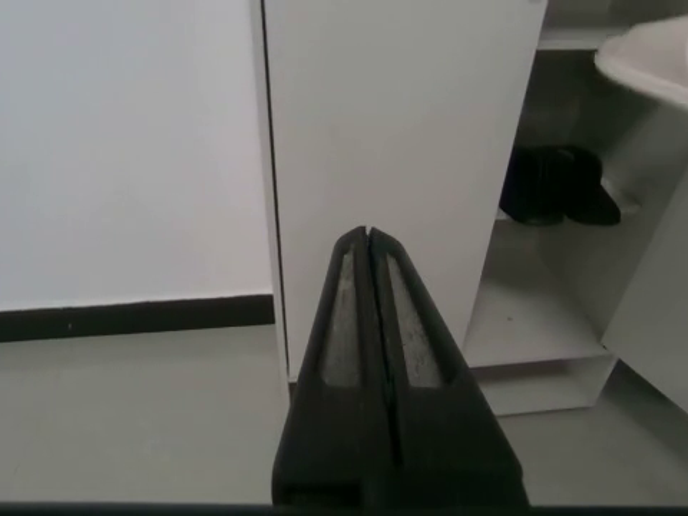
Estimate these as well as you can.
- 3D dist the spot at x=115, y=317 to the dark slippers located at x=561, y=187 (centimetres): 73.2
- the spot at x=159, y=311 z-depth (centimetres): 81.2
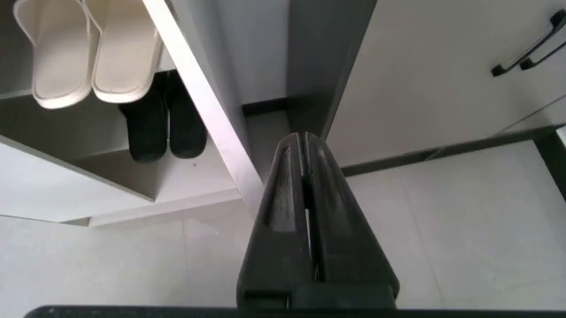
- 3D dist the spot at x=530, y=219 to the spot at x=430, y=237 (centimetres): 38.2
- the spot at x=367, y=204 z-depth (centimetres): 102.0
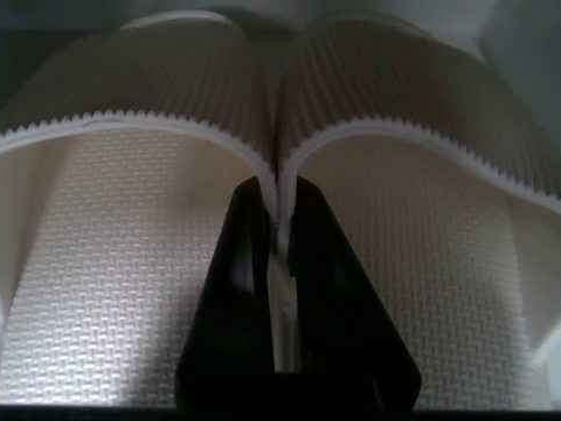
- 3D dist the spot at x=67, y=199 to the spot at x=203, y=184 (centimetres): 9.0
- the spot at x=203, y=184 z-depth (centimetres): 23.7
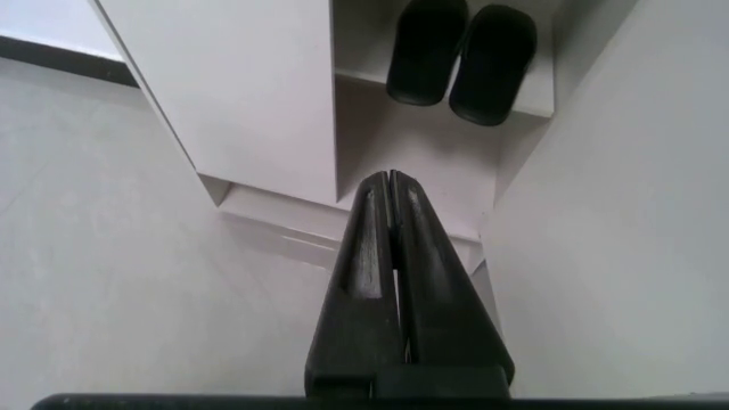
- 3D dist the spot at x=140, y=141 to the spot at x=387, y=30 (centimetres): 63.7
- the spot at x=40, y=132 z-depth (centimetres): 85.7
